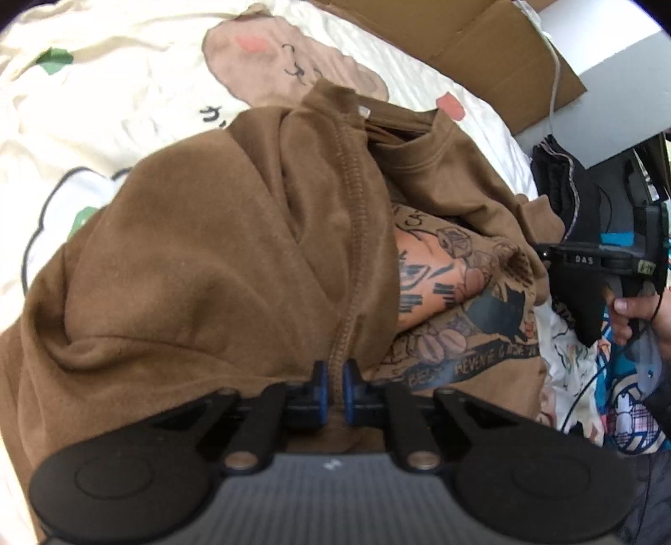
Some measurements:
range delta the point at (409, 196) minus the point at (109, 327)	5.2 in
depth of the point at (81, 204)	5.2 in
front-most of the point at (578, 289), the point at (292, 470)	The point at (292, 470)
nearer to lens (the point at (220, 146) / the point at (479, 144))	The point at (220, 146)
